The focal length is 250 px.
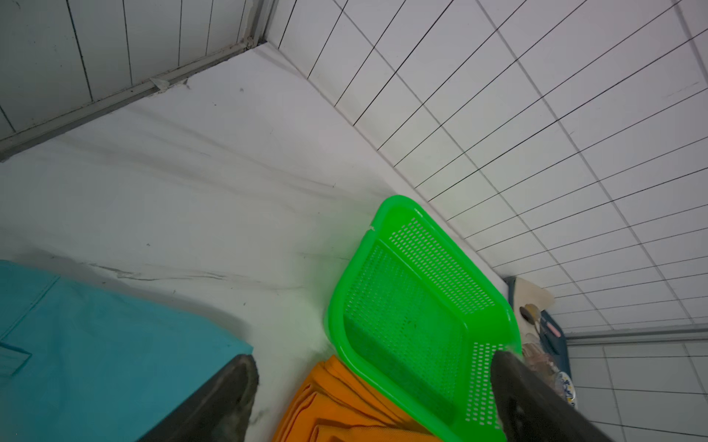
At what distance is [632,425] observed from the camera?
610mm

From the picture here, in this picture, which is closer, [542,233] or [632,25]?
[632,25]

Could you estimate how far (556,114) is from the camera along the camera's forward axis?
409 millimetres

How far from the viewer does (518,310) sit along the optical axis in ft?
2.159

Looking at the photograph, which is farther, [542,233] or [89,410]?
[542,233]

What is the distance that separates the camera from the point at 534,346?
1.951 ft

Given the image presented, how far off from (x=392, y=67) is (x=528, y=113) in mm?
245

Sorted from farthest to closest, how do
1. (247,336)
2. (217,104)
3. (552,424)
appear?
1. (217,104)
2. (247,336)
3. (552,424)

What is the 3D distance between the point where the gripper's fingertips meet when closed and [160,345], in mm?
254

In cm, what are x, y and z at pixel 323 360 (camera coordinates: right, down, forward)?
(-4.8, 18.4, 34.6)

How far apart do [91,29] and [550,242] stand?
0.879 meters

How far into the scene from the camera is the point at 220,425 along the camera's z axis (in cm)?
8.0

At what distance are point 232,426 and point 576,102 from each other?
1.803 ft

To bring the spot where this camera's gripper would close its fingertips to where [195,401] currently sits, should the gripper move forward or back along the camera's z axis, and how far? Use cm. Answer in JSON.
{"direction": "back", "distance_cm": 2.5}

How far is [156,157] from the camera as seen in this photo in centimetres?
30.6

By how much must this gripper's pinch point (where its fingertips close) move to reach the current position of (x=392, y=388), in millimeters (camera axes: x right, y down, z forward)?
(40, 133, 193)

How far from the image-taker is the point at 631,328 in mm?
696

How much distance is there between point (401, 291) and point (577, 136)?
0.397m

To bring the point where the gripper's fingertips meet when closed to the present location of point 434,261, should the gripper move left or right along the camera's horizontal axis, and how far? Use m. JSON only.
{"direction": "right", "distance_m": 0.149}

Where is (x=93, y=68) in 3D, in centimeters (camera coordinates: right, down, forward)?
(-32.4, -17.4, 30.2)

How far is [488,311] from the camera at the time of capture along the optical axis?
0.498m

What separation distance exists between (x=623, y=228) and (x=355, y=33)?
652mm

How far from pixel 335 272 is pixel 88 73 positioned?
0.395 m

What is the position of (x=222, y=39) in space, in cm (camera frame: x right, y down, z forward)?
(-24.0, -29.9, 43.7)

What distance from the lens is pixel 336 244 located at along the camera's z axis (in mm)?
429

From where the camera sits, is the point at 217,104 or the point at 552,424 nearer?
the point at 552,424

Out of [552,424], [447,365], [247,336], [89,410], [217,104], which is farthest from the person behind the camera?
[447,365]
